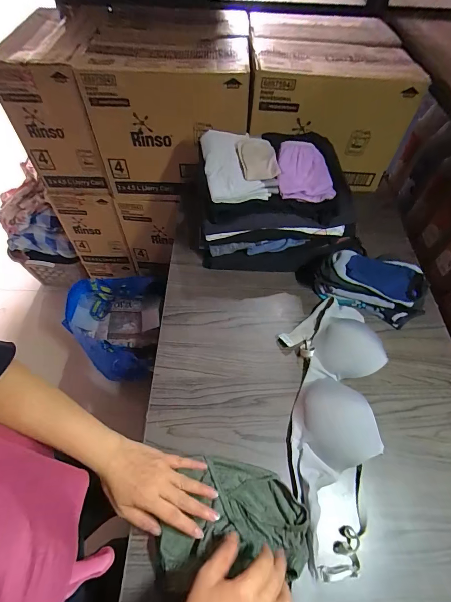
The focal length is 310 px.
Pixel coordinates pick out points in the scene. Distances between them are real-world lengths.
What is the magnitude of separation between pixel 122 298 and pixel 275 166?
0.787 metres

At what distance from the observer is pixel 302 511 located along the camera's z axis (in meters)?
0.456

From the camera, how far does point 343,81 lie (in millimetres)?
695

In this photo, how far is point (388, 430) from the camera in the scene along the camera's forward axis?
0.541 m

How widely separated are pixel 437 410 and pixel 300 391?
0.247 metres

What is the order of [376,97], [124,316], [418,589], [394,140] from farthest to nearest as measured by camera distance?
1. [124,316]
2. [394,140]
3. [376,97]
4. [418,589]

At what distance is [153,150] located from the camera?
2.726ft

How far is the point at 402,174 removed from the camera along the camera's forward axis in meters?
1.210

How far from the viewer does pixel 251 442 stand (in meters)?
0.528

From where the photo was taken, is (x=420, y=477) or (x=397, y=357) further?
(x=397, y=357)

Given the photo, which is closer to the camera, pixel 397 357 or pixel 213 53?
pixel 397 357

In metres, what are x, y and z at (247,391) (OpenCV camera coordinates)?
(0.041, 0.165, 0.573)

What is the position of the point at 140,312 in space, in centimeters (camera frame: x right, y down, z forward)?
(-31.8, 4.4, 117.5)

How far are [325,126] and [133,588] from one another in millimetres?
958

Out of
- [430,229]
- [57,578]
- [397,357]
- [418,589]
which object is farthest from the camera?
[430,229]

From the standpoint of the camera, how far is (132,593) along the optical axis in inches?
16.42

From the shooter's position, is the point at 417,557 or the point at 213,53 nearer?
the point at 417,557

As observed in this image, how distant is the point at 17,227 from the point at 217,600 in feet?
4.802

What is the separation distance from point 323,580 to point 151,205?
93.9cm

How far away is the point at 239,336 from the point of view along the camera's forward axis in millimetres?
640

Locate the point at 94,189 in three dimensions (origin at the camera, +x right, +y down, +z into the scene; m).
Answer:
(-0.401, -0.340, 0.961)

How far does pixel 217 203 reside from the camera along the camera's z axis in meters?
0.609

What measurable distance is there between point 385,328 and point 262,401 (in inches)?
11.99
